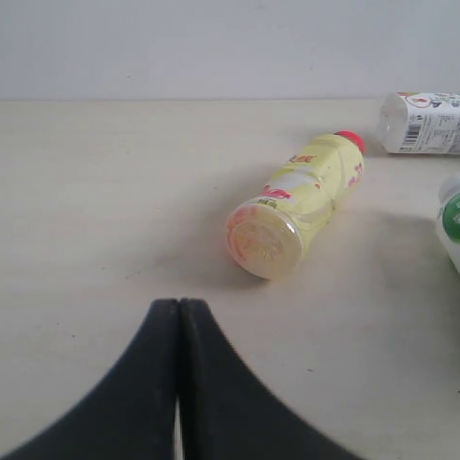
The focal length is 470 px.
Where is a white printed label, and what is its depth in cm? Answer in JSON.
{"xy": [435, 123], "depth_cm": 51.8}
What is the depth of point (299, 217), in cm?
33.5
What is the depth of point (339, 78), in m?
0.667
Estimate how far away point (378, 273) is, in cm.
38.2
